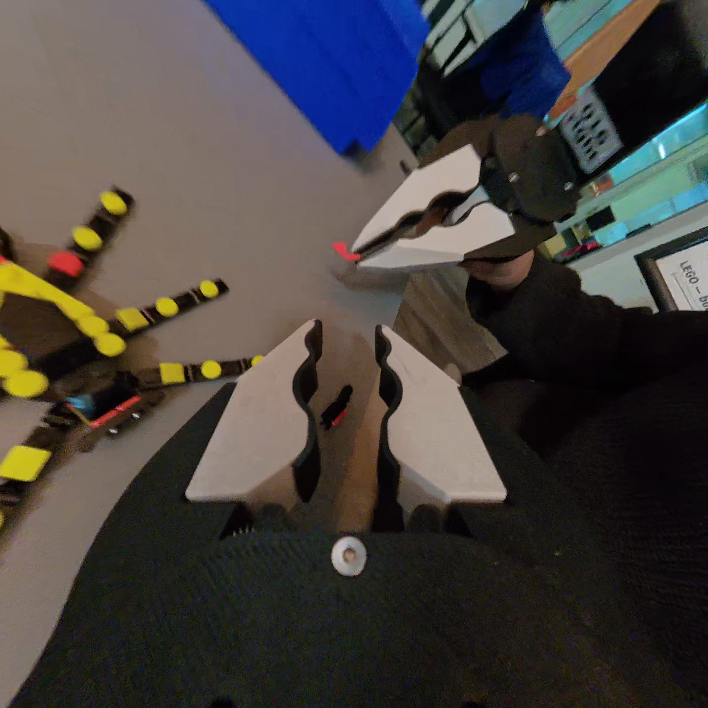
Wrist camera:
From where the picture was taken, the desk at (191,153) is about 0.184 m away.
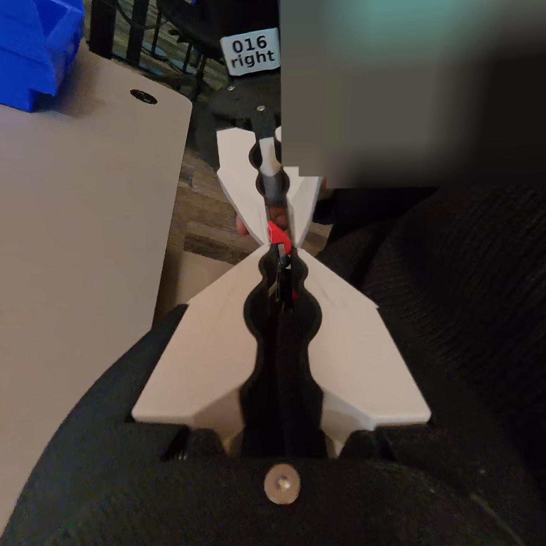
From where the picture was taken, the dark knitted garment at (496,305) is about 0.144 m away.
